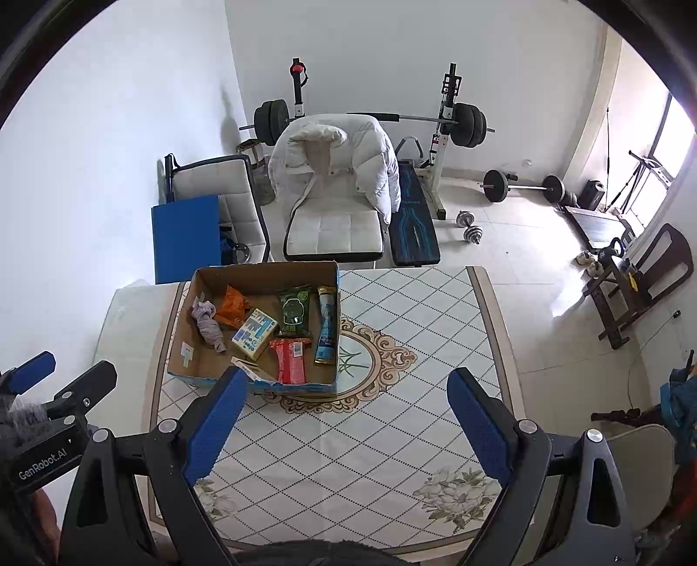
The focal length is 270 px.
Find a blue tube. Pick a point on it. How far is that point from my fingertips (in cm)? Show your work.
Where the fingertips would meet: pixel (350, 368), depth: about 12.9 cm
Blue tube: pixel (327, 323), depth: about 55.8 cm
Forward = object depth - fingertip depth = 55.8 - 12.9 = 42.9 cm
Right of the fingertips: about -4.4 cm
Down from the fingertips: about 2.4 cm
Distance = sqrt(forward^2 + right^2 + down^2) = sqrt(42.9^2 + (-4.4)^2 + 2.4^2) = 43.2 cm
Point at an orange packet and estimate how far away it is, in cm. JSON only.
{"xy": [232, 305], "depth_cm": 55.9}
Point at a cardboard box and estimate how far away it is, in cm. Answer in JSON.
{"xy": [265, 271], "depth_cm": 56.7}
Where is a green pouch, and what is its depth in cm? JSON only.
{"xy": [295, 311], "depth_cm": 55.2}
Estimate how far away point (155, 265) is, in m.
0.90
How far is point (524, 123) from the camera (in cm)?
159.5
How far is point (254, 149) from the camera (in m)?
1.64
